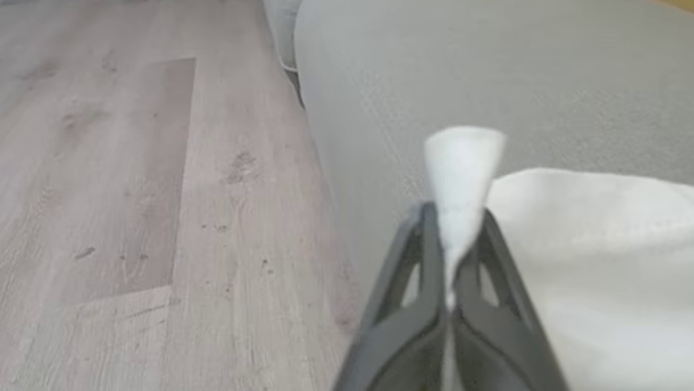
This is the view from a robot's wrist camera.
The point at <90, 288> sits 107cm from the camera.
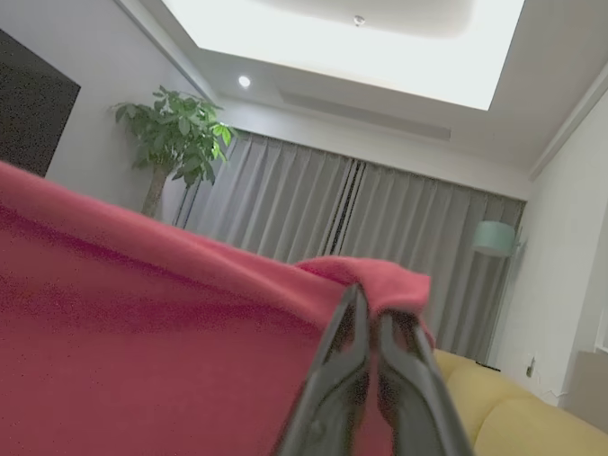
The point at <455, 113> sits 321cm from the camera.
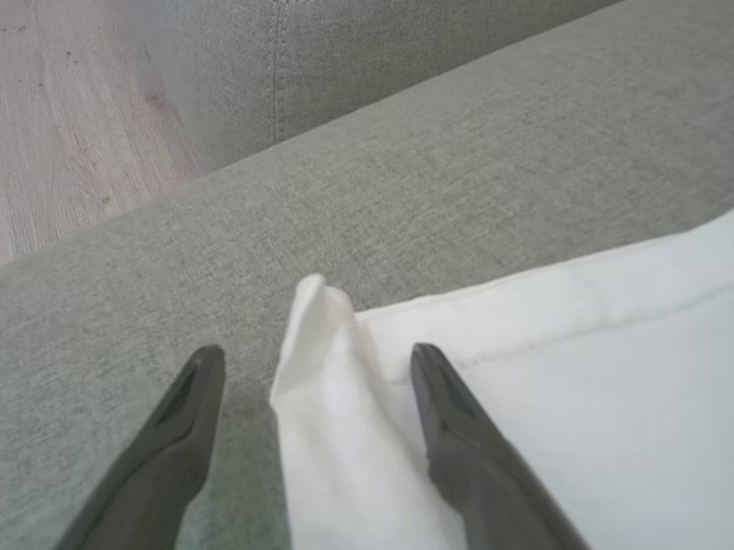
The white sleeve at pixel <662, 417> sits 10cm from the camera.
